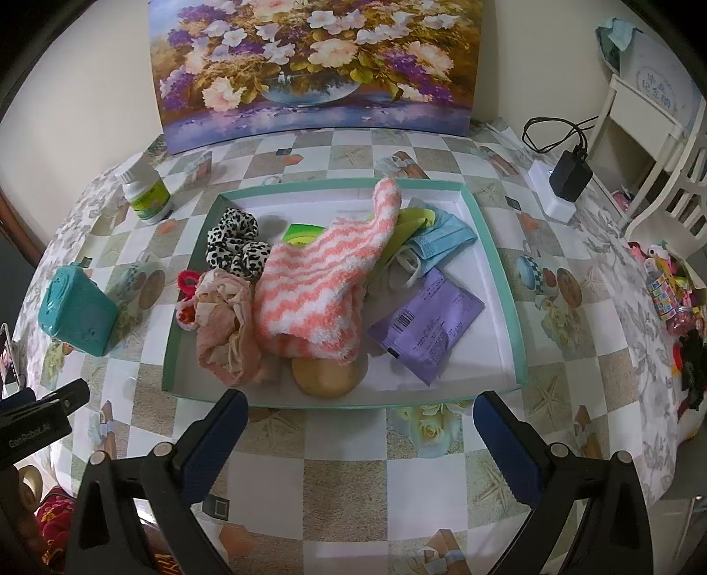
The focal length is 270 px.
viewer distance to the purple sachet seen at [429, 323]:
8.4 inches
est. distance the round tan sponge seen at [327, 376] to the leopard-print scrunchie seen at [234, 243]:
6.1 inches
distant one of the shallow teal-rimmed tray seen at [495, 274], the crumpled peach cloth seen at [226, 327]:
the shallow teal-rimmed tray
